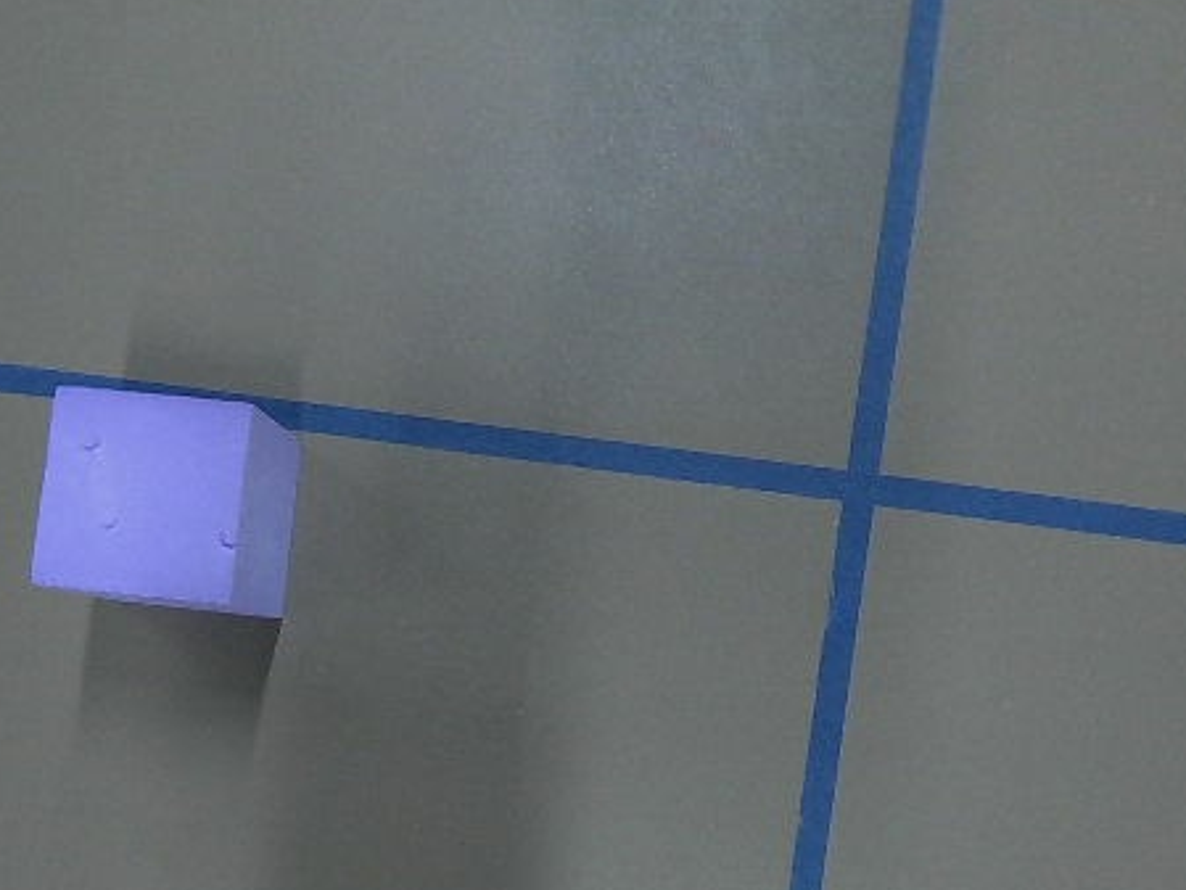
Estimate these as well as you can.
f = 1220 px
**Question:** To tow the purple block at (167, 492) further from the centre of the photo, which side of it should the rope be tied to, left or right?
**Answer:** left

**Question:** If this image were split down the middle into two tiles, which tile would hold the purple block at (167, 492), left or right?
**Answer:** left

